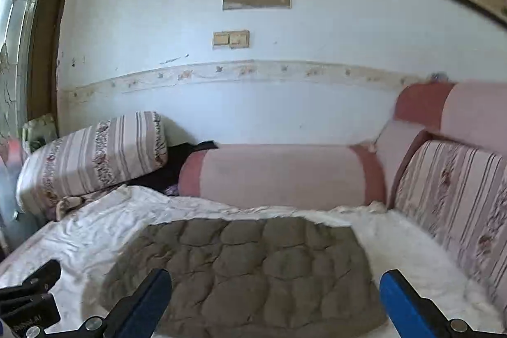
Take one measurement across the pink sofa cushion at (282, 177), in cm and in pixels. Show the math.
Real size ≈ 82.1 cm
Opposite edges: (179, 176), (383, 178)
Apparent size = sqrt((383 - 179)^2 + (178 - 176)^2) = 204 px
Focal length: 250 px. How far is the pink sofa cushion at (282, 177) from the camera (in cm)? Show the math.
Distance from the camera = focal length * real size / apparent size = 250 * 82.1 / 204 = 100.6 cm
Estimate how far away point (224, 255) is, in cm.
48.5
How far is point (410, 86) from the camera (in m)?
1.02
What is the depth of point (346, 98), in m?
1.11
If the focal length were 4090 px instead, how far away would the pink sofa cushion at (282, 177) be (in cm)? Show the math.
Distance from the camera = focal length * real size / apparent size = 4090 * 82.1 / 204 = 1646.0 cm
